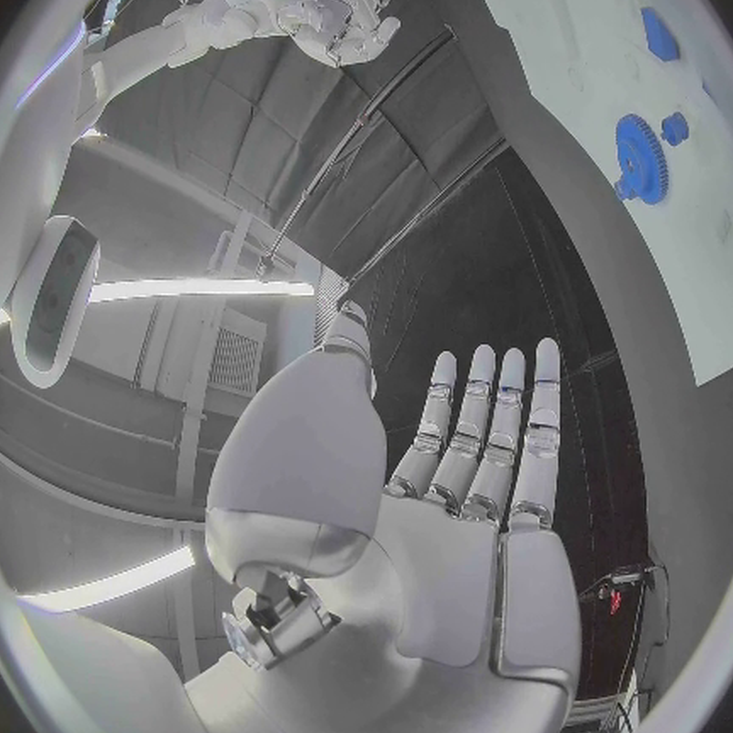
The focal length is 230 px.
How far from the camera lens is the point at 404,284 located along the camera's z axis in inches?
40.65

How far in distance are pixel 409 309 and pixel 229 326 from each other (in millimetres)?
1703

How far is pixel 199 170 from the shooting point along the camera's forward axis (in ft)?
2.82

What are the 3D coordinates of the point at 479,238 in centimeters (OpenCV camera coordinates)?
(44.5, -40.7, 79.7)

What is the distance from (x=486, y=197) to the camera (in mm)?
784

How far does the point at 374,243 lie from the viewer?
1.27m

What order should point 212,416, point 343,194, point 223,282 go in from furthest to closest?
point 212,416
point 223,282
point 343,194

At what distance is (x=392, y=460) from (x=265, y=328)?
68.63 inches

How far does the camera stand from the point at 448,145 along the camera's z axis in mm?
842

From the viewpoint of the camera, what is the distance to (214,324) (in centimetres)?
174.0

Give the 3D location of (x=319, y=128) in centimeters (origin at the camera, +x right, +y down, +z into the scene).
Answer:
(-21.6, -85.6, 81.9)

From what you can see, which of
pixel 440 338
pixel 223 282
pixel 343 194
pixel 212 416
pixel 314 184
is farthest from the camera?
pixel 212 416

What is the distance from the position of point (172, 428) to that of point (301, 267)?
5.544 feet

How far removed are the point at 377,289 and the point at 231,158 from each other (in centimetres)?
93.3

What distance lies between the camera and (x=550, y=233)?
600 mm

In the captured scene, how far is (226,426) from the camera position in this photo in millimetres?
1712

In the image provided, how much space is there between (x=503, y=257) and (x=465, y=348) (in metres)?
0.31

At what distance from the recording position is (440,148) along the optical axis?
2.826 feet

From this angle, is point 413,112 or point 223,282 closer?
point 413,112

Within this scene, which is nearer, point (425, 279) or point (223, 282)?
point (425, 279)

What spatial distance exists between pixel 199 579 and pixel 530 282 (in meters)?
2.43

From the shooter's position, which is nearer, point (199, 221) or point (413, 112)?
point (413, 112)

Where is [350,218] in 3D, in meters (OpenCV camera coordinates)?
(-0.090, -0.647, 1.159)
